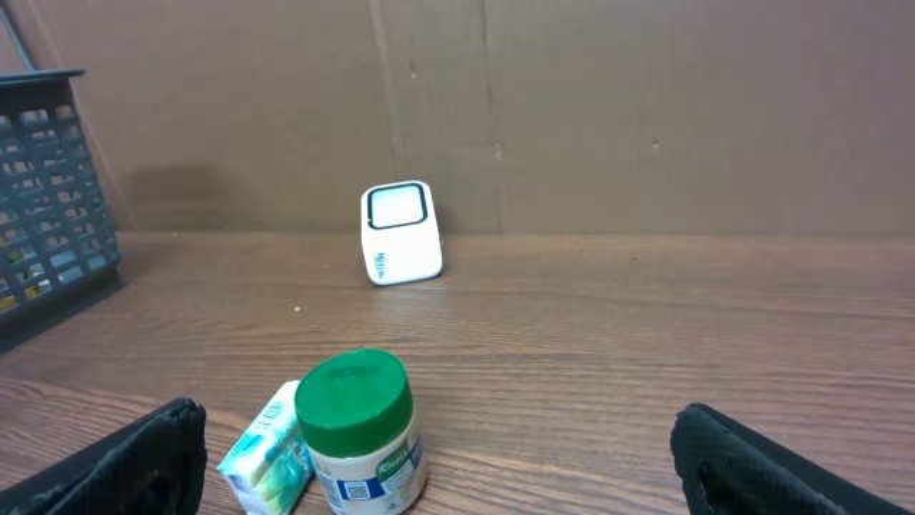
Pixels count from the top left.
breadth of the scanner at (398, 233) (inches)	4
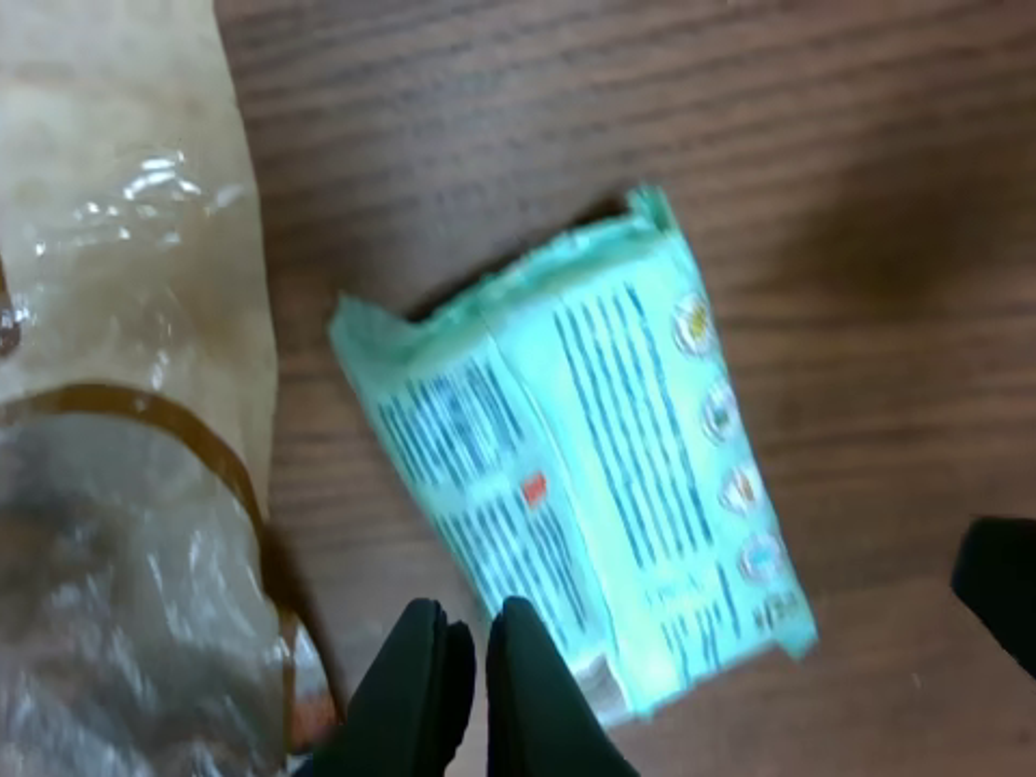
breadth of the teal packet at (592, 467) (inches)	3
